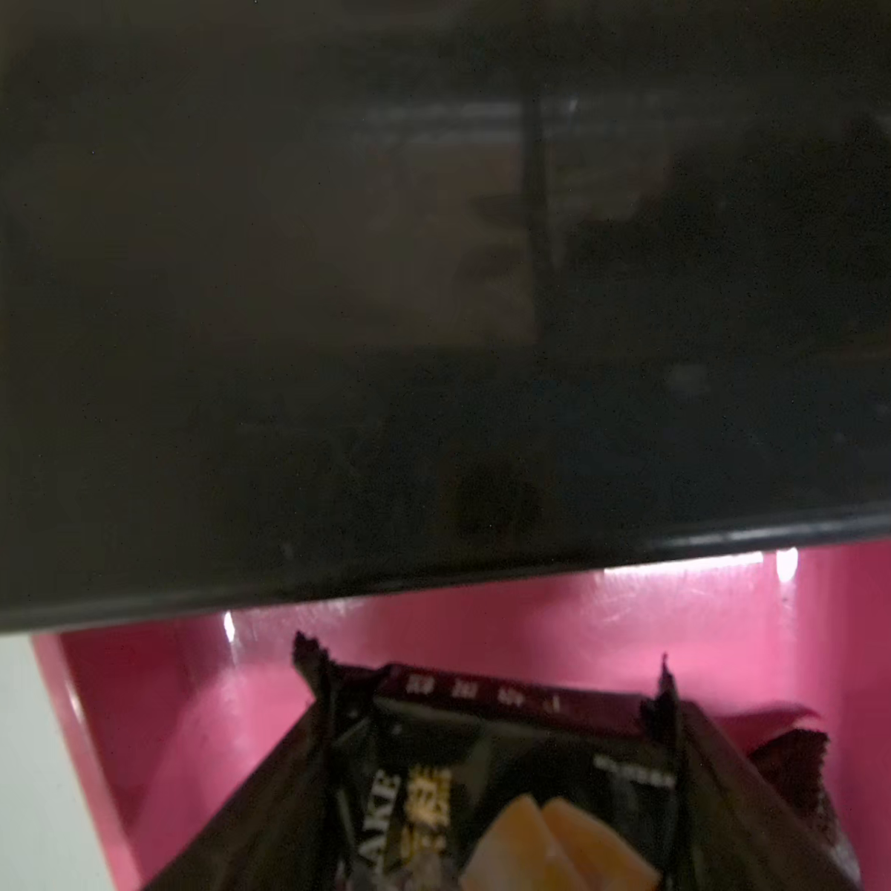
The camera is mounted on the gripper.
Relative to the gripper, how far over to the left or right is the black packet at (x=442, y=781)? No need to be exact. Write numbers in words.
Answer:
left one centimetre
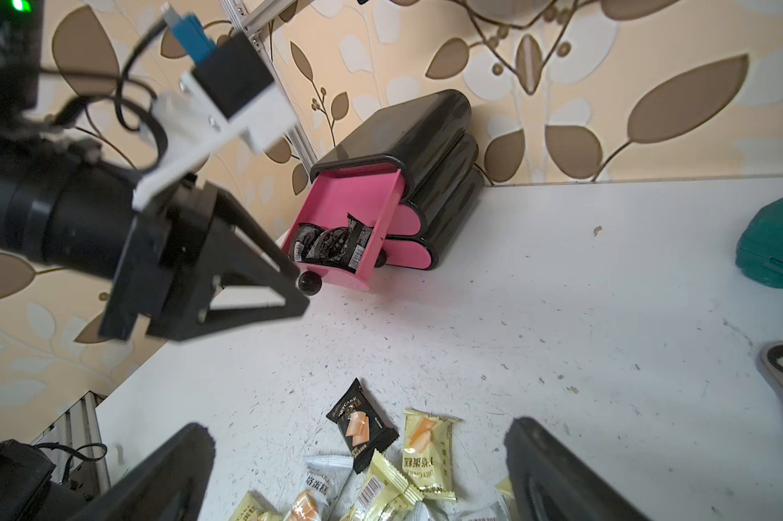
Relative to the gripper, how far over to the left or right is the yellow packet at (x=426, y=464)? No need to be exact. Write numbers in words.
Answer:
right six centimetres
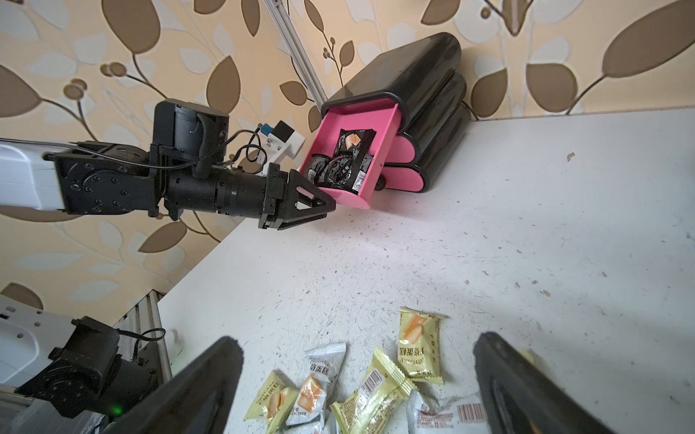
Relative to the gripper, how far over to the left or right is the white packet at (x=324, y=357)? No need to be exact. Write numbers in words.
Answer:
left four centimetres
